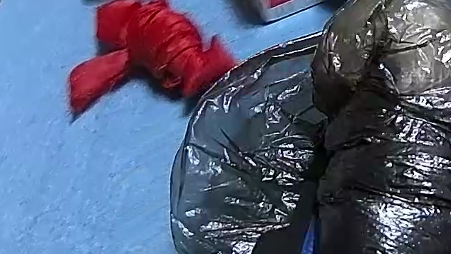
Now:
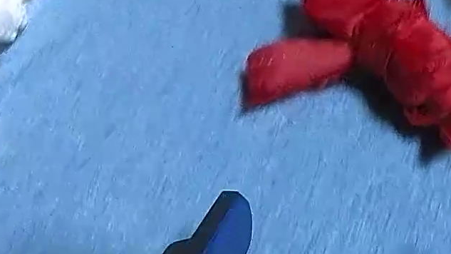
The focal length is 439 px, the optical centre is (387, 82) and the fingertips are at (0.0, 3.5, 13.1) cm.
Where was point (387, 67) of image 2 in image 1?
[144, 56]
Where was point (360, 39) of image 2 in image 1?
[128, 42]
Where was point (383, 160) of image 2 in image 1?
[158, 120]
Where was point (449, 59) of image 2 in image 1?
[175, 33]
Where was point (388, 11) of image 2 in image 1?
[140, 15]
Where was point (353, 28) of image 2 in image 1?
[124, 36]
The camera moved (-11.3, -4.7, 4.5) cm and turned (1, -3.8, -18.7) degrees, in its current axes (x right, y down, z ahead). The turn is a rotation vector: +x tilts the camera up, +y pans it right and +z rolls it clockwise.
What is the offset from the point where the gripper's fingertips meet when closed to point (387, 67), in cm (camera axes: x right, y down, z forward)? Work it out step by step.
Same point in image 1: (144, 56)
Lens distortion: too large to triangulate
Depth ≈ 18.8 cm
Right of the camera = (x - centre x) * depth / focal length = (387 - 387) * 18.8 / 439 = 0.0 cm
Down from the camera = (y - centre y) * depth / focal length = (67 - 82) * 18.8 / 439 = -0.6 cm
Offset = (right, down, depth) - fingertips = (0.0, -0.6, 18.8) - (0.0, 3.5, 13.1) = (0.0, -4.1, 5.7) cm
Between the fingers? no
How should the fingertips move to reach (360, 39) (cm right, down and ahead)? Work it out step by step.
Same point in image 1: (128, 42)
Lens distortion: too large to triangulate
Depth ≈ 19.4 cm
Right of the camera = (x - centre x) * depth / focal length = (360 - 387) * 19.4 / 439 = -1.2 cm
Down from the camera = (y - centre y) * depth / focal length = (39 - 82) * 19.4 / 439 = -1.9 cm
Offset = (right, down, depth) - fingertips = (-1.2, -1.9, 19.4) - (0.0, 3.5, 13.1) = (-1.2, -5.4, 6.3) cm
Between the fingers? no
